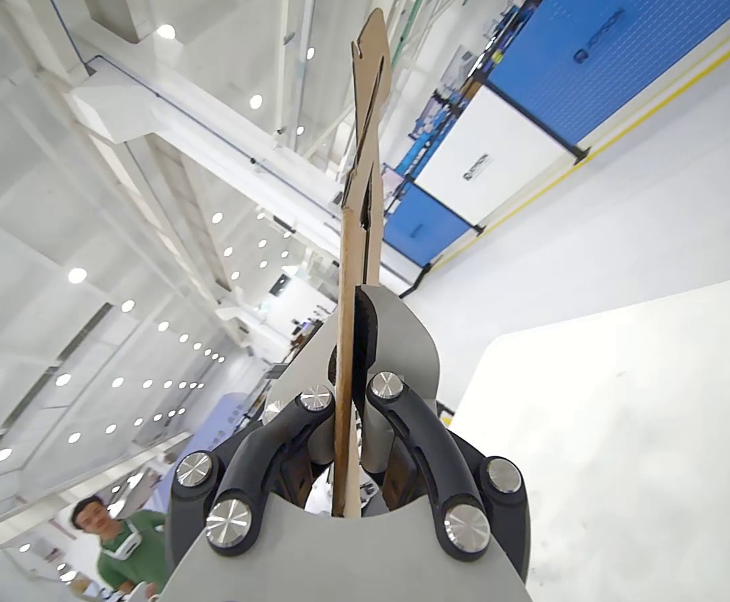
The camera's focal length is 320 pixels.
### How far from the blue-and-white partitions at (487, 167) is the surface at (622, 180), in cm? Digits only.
144.3

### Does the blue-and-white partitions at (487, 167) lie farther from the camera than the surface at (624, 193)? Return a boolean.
True

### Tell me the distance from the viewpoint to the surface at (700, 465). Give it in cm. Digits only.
30.8

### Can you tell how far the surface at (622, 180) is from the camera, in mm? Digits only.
2053

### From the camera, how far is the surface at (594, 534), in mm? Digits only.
364

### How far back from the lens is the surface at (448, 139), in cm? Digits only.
325.5

